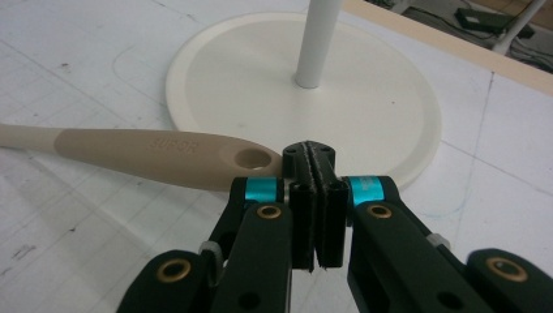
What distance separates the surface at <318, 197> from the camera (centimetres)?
8 centimetres
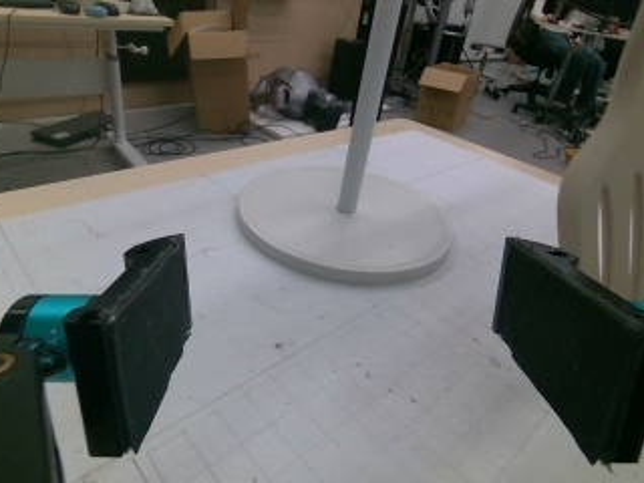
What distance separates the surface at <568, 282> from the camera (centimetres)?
8 centimetres
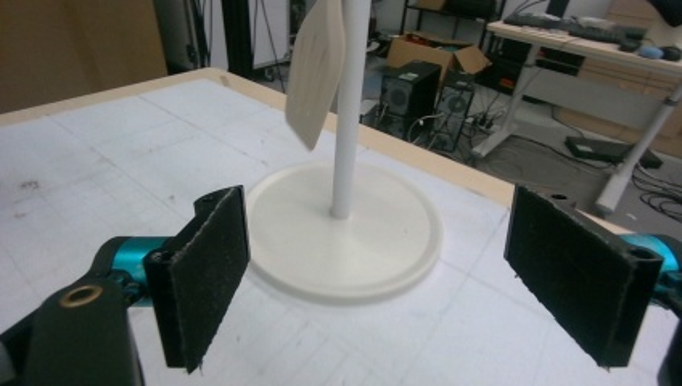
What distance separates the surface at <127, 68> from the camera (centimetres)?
173 centimetres
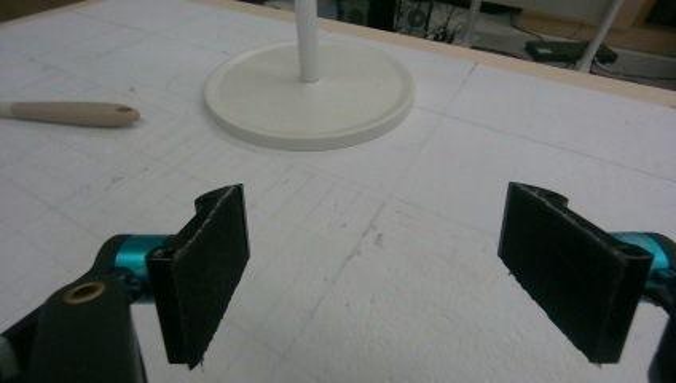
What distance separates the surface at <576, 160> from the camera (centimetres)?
28 centimetres
